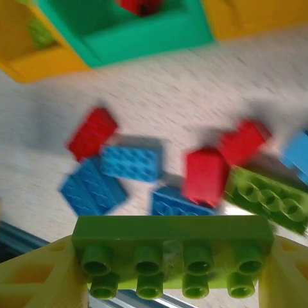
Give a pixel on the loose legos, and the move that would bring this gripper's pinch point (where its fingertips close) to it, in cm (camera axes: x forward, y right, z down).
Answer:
(205,176), offset (10.3, 3.3, -1.8)

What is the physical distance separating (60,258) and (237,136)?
14.1 cm

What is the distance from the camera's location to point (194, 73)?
0.712 ft

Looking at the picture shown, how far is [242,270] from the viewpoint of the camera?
0.078m

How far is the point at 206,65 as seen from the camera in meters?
0.210

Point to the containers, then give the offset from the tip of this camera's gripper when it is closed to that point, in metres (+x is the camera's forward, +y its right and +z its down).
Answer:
(150, 39), offset (0.097, -0.010, -0.122)

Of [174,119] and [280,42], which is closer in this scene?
[280,42]

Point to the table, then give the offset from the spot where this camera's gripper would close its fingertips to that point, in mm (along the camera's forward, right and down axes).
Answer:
(272, 83), offset (93, 82, -89)

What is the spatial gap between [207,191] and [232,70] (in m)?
0.100

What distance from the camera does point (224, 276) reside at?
3.36 inches

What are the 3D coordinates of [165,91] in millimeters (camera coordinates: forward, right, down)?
(236, 11, -59)

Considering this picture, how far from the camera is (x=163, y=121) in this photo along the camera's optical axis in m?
0.243

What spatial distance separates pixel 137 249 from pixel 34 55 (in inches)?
9.81

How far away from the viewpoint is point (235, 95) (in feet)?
0.661

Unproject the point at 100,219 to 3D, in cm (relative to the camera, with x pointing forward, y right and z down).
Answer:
(8.4, -1.7, 2.2)

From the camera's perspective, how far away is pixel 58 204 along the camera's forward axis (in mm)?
359

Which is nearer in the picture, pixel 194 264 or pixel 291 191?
pixel 194 264

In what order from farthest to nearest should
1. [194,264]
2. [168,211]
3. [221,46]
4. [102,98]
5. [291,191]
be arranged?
[102,98] → [168,211] → [221,46] → [291,191] → [194,264]

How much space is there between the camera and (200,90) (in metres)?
0.217

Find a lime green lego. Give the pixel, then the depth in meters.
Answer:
[169, 234], 0.078 meters

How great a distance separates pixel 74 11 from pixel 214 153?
0.160m
